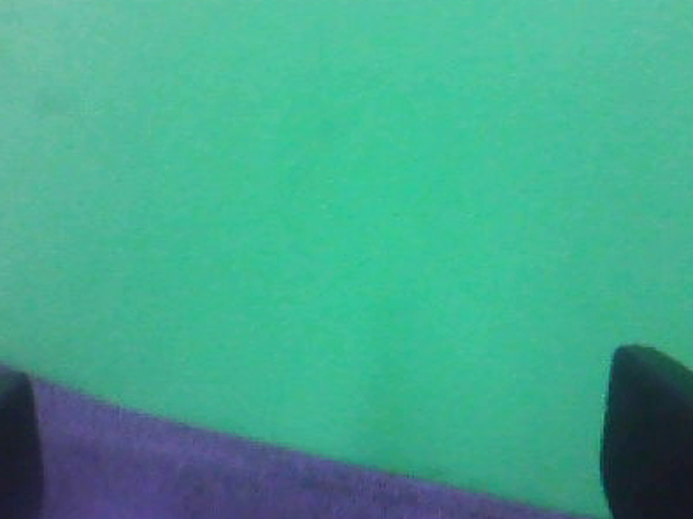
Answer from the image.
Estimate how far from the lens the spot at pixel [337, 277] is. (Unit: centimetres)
Around 31.2 cm.
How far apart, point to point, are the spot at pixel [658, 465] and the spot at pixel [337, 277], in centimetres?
approx 20.9 cm
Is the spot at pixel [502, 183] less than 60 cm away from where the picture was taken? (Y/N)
Y
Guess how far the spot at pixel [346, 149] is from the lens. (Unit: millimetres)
Close to 322 mm.
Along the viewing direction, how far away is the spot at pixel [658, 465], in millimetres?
Depth: 108 mm.
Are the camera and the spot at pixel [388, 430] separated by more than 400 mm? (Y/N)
N
